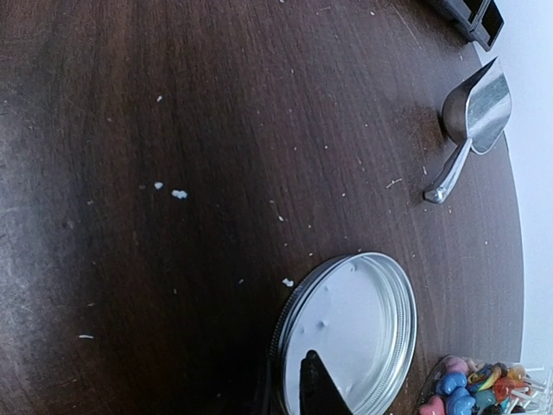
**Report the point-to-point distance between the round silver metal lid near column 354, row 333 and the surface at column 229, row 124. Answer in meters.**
0.100

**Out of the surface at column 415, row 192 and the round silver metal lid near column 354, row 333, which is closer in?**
round silver metal lid near column 354, row 333

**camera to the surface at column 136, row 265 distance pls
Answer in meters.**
0.076

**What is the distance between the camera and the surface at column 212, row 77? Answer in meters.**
0.097

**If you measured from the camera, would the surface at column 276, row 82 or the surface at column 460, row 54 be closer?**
surface at column 276, row 82

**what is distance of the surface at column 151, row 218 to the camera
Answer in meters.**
0.081

